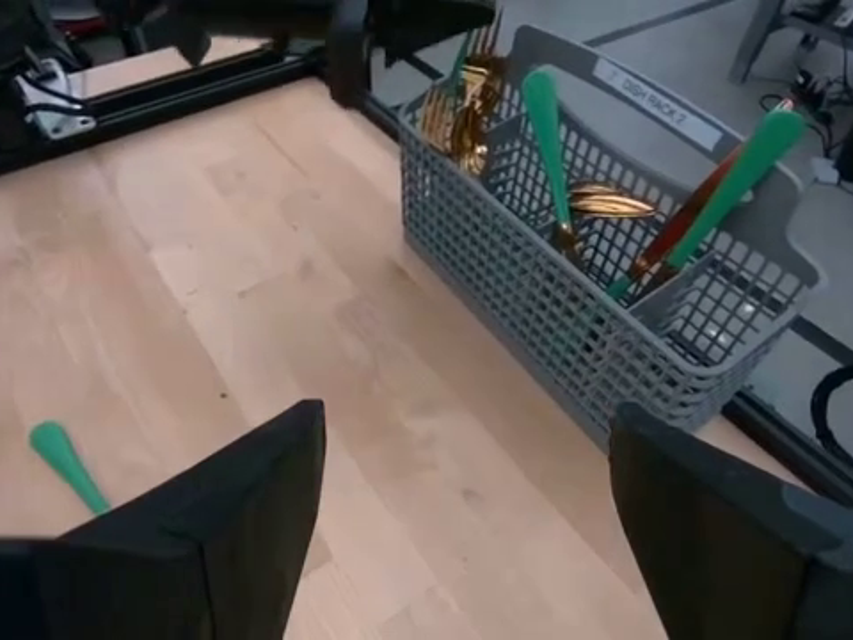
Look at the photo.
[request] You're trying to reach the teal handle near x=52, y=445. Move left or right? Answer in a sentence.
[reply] It's left for the teal handle near x=52, y=445.
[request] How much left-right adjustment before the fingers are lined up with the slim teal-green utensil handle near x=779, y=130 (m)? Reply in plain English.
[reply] For the slim teal-green utensil handle near x=779, y=130: 0.179 m to the right.
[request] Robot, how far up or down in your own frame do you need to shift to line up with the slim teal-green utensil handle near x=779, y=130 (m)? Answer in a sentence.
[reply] It's 0.047 m up.
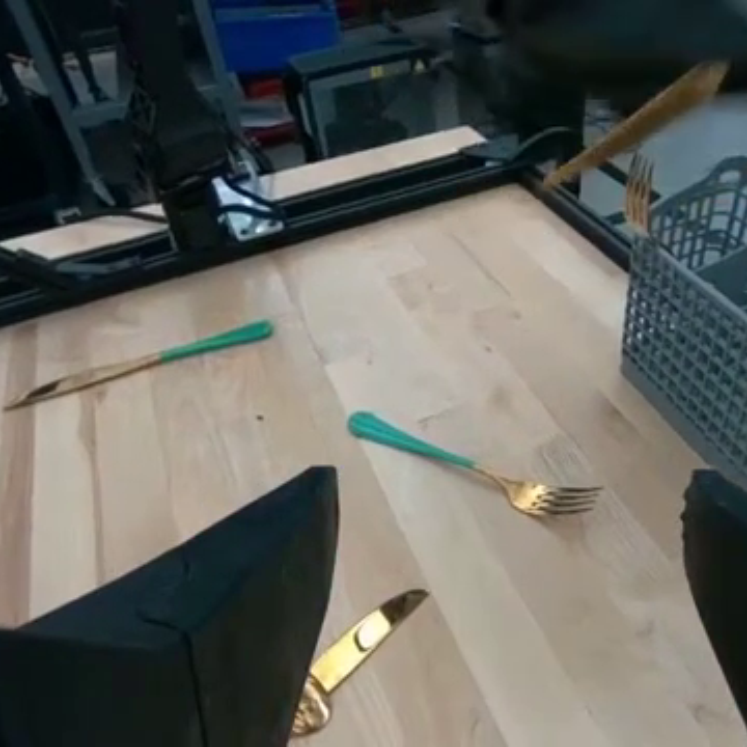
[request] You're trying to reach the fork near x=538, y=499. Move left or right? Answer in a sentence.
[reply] It's right for the fork near x=538, y=499.
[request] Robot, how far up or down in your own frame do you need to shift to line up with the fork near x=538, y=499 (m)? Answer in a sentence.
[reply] It's 0.178 m down.
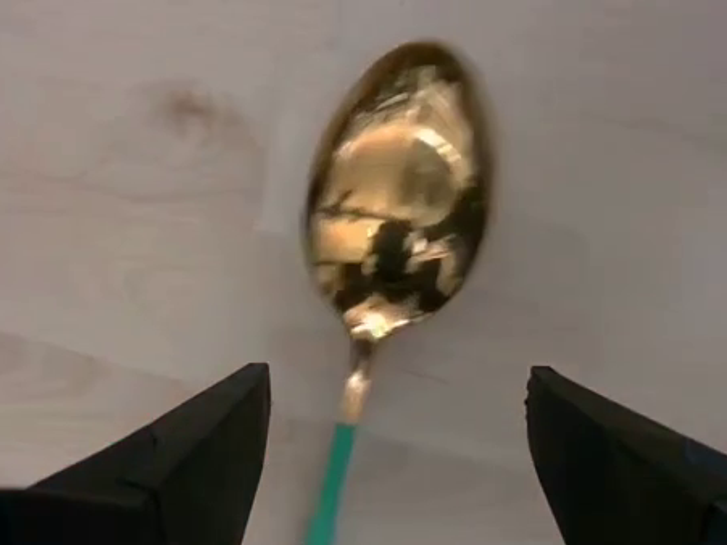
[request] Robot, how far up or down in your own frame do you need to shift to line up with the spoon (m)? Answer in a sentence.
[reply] It's 0.036 m up.
